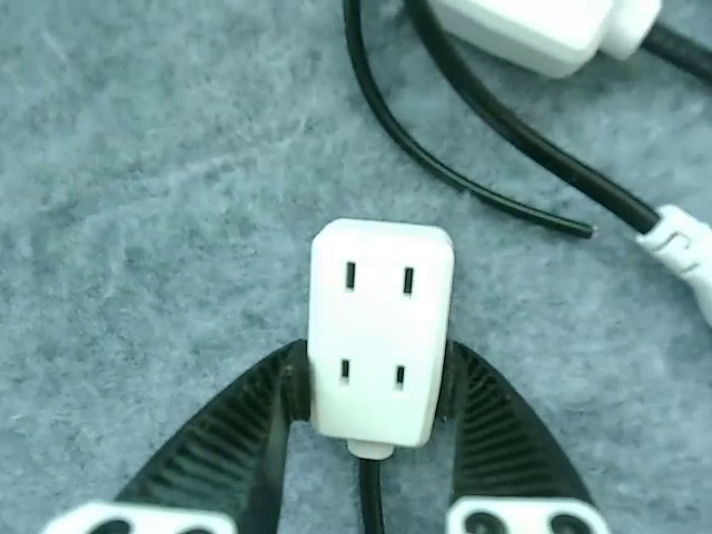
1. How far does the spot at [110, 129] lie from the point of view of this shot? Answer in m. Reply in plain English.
From the lens, the spot at [110, 129] is about 0.124 metres away.
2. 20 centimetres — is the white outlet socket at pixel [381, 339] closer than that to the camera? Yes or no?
Yes
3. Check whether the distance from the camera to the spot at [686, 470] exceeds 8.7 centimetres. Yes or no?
Yes
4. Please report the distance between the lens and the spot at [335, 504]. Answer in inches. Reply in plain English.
The range from the camera to the spot at [335, 504] is 5.3 inches.
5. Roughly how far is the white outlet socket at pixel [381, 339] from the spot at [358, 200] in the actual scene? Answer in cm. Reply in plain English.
The distance of the white outlet socket at pixel [381, 339] from the spot at [358, 200] is about 3.3 centimetres.
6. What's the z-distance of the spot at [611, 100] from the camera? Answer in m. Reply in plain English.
The distance between the lens and the spot at [611, 100] is 0.105 metres.
